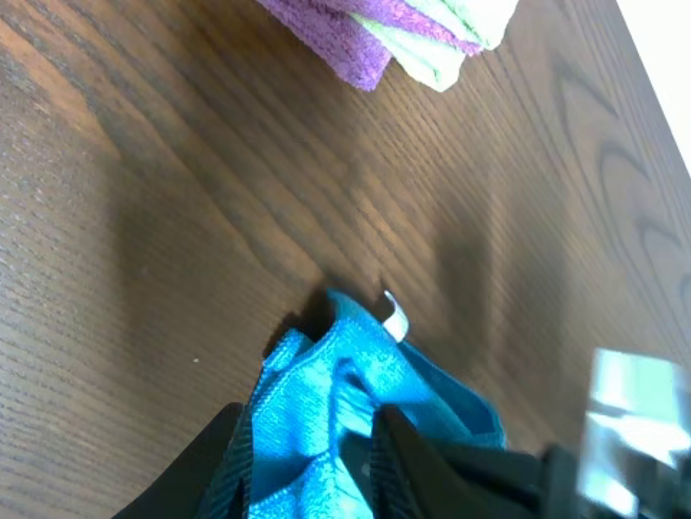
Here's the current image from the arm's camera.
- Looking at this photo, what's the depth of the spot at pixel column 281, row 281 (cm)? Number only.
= 23.1
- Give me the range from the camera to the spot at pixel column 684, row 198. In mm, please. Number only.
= 523
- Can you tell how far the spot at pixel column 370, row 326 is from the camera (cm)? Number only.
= 22.5
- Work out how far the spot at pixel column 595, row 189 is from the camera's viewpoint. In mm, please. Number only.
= 407
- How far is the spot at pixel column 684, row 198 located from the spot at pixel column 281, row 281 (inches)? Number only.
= 19.4
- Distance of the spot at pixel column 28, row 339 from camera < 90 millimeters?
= No.
